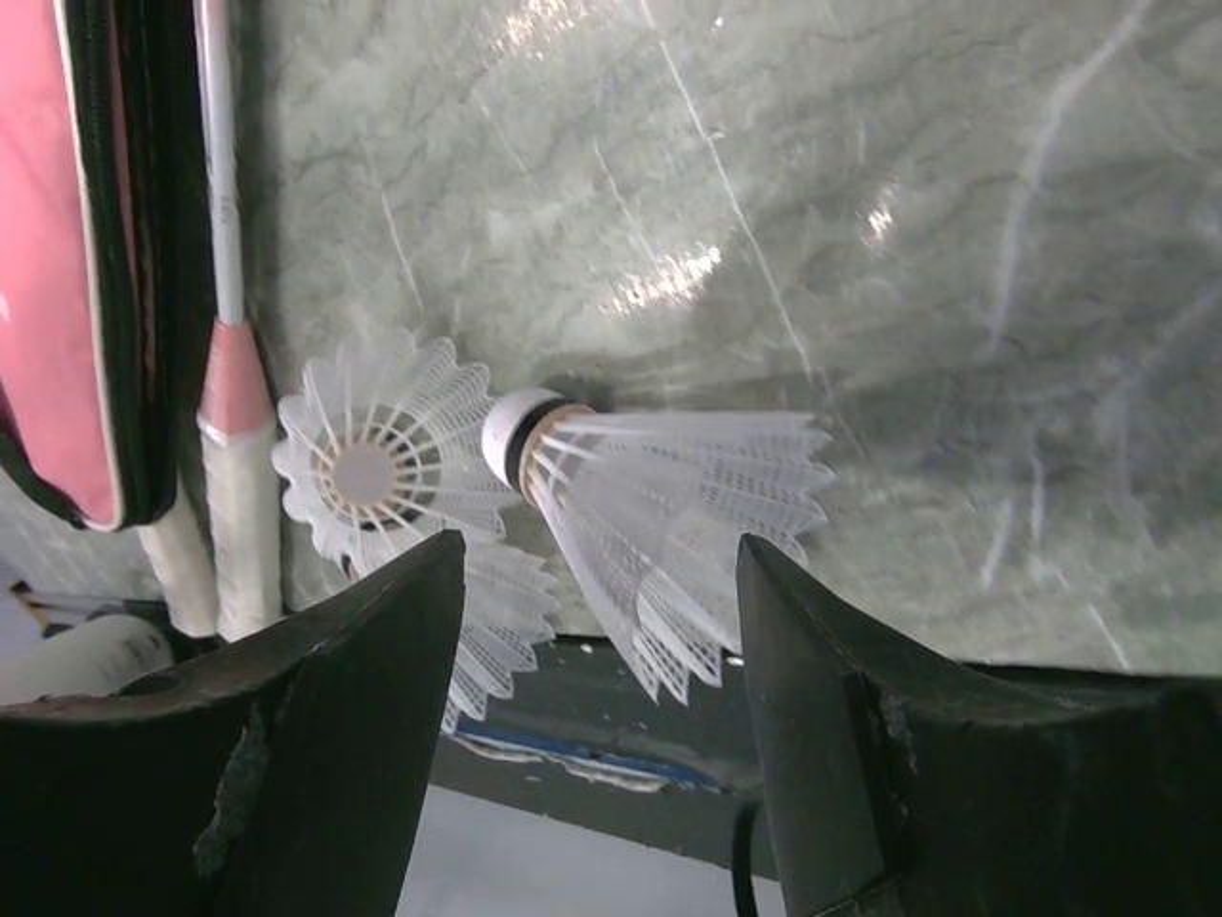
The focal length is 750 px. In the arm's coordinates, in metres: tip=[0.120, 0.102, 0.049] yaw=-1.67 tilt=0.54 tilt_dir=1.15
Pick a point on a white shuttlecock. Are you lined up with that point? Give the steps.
White shuttlecock: pixel (634, 478)
Spot straight below the gripper: (660, 473)
Error right in the picture: about -0.005 m
Error up in the picture: about -0.001 m
Picture right, in the arm's axes = (cos(yaw), sin(yaw)) = (cos(-1.67), sin(-1.67)) = (-0.099, -0.995)
Picture up, in the arm's axes = (-sin(yaw), cos(yaw)) = (0.995, -0.099)
Move = error right * picture right + error up * picture up = -0.005 * (-0.099, -0.995) + (-0.001) * (0.995, -0.099) = (-0.001, 0.005) m
Target = tip + move = (0.120, 0.102) + (-0.001, 0.005) = (0.119, 0.107) m
Length of the move = sqrt((-0.001)^2 + 0.005^2) = 0.005 m
Lined up (within 0.02 m)? 0.005 < 0.02, so yes
